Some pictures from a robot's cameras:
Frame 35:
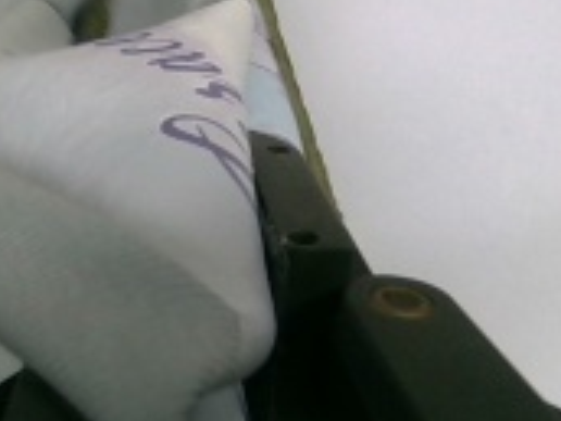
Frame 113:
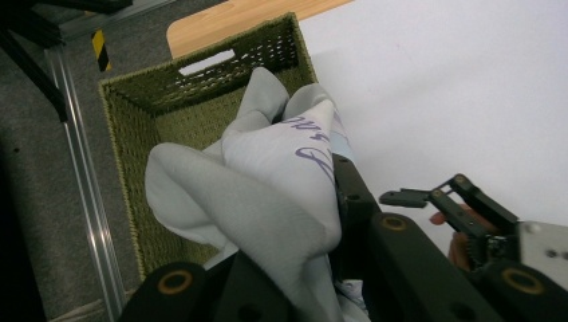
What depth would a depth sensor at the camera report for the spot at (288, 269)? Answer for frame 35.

3.2 inches

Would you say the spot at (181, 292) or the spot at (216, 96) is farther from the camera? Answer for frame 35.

the spot at (216, 96)

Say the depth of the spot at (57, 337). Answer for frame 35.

2.6 inches

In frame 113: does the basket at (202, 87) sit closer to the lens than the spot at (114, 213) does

yep

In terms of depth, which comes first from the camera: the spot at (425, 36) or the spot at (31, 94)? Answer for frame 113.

the spot at (425, 36)

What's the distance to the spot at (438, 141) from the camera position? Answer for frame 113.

16.5 inches

